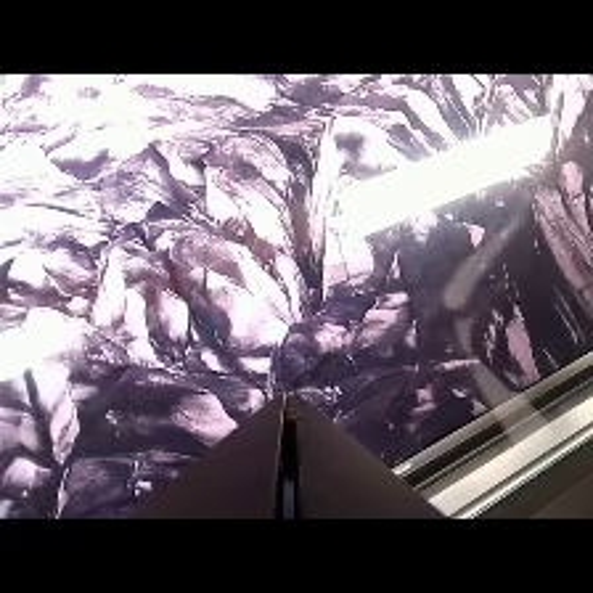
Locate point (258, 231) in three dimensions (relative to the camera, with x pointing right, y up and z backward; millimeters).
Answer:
(-14, 54, -456)

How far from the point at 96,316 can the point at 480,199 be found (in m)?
0.332

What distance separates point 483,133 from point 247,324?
0.858ft

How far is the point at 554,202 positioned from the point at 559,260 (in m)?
0.054

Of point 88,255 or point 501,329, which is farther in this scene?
point 501,329

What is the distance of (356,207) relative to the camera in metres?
0.489

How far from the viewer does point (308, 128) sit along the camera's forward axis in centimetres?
46.3

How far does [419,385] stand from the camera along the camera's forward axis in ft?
1.747

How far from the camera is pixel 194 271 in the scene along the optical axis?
43.9 centimetres

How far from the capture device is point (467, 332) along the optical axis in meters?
0.549

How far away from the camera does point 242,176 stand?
445 millimetres

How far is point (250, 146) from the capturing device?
445 millimetres

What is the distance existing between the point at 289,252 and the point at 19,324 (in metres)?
0.192

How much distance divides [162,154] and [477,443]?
0.366 m

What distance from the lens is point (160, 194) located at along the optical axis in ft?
1.383

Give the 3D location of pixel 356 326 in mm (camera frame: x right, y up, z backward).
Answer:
(62, -16, -500)

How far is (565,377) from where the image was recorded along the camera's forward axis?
0.606m

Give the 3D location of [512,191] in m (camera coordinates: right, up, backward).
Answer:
(0.205, 0.101, -0.555)

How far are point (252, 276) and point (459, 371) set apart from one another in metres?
0.212
